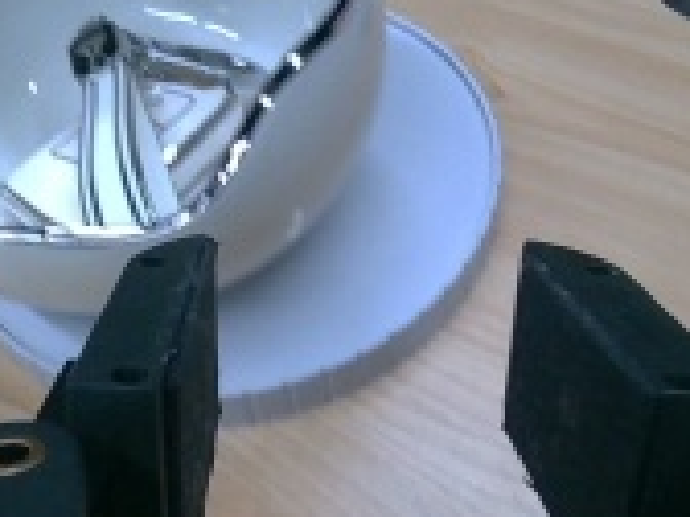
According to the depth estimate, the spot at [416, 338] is 0.239 metres from the camera.
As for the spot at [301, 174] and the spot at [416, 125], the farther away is the spot at [416, 125].
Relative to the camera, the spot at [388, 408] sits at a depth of 0.233 metres.
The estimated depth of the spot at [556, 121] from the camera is 0.293 metres.
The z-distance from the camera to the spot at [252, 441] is 0.229 metres.
